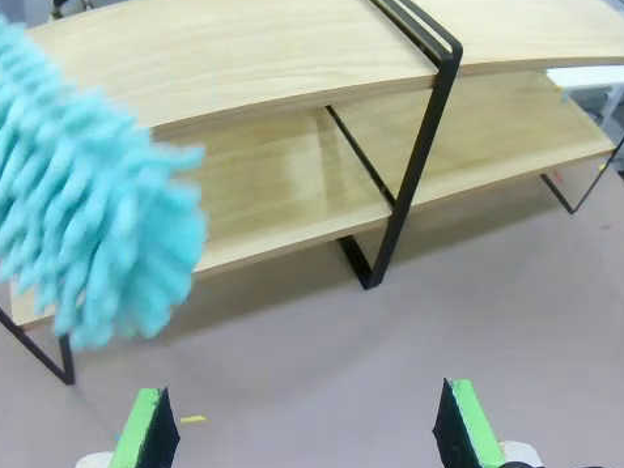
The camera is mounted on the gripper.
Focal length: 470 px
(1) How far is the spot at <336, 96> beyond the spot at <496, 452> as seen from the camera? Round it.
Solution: Roughly 9 inches
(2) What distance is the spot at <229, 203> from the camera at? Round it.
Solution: Roughly 19 inches
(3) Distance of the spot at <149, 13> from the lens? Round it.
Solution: Roughly 15 inches
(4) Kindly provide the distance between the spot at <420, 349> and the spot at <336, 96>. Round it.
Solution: Roughly 15 inches
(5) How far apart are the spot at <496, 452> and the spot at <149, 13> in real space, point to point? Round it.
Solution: Roughly 16 inches
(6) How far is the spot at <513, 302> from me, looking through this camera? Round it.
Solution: Roughly 25 inches
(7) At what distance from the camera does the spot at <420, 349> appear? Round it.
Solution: Roughly 23 inches
